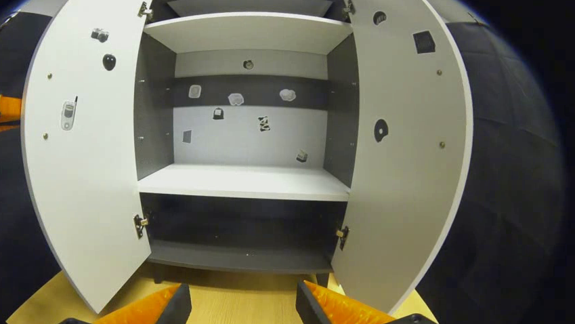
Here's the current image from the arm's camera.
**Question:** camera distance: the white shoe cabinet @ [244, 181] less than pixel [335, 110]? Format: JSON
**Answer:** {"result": true}

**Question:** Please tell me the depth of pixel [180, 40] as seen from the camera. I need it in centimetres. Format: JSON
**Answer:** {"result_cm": 45.3}

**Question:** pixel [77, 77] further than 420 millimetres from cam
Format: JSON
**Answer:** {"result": false}

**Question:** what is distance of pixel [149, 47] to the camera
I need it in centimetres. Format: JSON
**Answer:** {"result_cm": 37.7}

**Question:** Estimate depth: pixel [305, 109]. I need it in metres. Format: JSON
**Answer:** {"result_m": 0.634}

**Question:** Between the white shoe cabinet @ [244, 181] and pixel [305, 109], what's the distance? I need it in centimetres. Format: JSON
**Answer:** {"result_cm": 32.7}

